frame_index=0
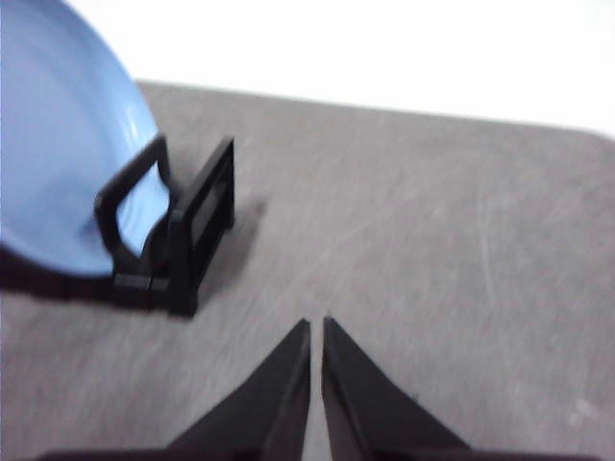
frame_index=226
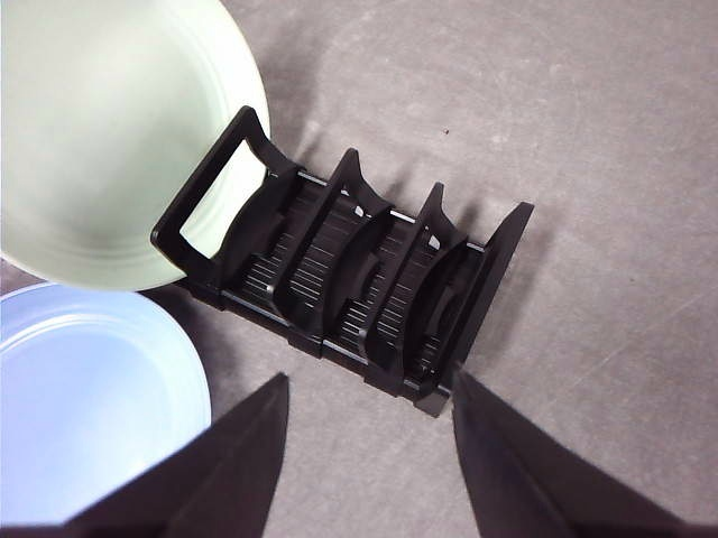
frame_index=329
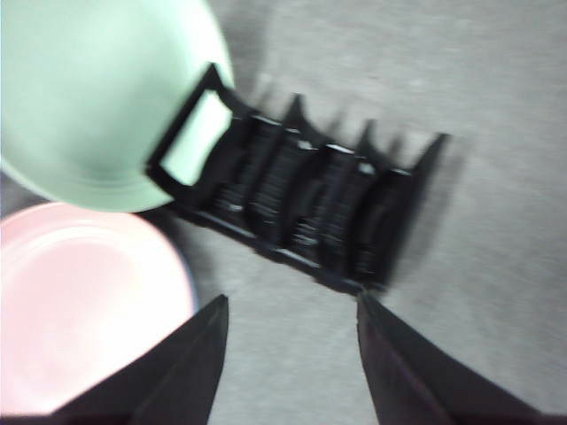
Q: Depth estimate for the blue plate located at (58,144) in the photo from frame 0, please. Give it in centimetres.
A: Depth: 30.0 cm.
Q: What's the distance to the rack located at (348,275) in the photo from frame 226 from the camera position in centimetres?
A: Depth: 33.0 cm.
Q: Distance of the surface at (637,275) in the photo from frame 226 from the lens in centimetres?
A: About 34.7 cm.
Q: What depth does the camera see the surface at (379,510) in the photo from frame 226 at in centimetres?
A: Its depth is about 29.6 cm.
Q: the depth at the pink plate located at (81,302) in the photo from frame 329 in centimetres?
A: Estimated at 32.7 cm.
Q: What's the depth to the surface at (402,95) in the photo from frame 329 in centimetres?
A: Somewhere near 37.6 cm.
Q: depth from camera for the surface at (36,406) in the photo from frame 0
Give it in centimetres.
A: 22.4 cm.
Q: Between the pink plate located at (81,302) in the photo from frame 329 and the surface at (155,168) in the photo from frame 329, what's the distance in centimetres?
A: It comes to 13.5 cm.
